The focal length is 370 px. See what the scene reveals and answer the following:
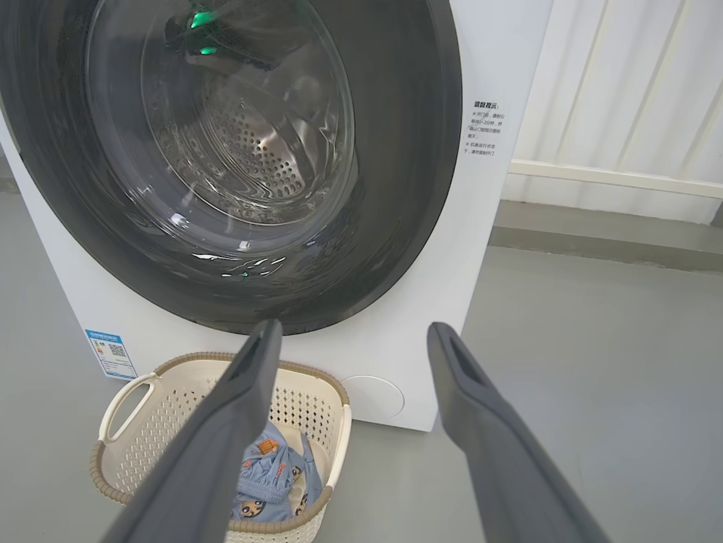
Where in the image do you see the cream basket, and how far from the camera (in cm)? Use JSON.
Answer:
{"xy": [147, 445], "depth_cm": 47.4}

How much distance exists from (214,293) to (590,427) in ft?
2.070

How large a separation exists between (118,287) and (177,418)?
208 mm

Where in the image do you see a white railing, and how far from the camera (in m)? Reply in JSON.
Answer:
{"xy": [651, 180], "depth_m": 1.108}

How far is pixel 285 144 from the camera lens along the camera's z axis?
411mm

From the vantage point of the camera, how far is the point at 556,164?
1.147 meters

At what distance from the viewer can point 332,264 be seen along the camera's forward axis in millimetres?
392

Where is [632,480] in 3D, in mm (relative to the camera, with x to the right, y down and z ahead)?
(398, 308, 557)

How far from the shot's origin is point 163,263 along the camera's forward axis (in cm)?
42.9

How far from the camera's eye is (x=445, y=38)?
0.268 m

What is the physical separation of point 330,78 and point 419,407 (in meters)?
0.441

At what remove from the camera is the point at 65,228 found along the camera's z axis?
0.454 metres

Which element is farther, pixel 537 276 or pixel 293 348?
pixel 537 276

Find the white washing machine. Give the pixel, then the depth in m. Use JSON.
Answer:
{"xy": [462, 249], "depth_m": 0.400}

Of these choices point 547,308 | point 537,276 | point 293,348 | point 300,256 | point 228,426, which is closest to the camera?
point 228,426

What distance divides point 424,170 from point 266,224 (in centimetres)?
22.0

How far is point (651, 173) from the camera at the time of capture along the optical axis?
1.131 m

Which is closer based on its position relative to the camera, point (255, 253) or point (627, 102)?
point (255, 253)

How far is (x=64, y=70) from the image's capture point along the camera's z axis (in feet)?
1.129

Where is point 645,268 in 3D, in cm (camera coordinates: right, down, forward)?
(82.9, -0.8, 112.3)
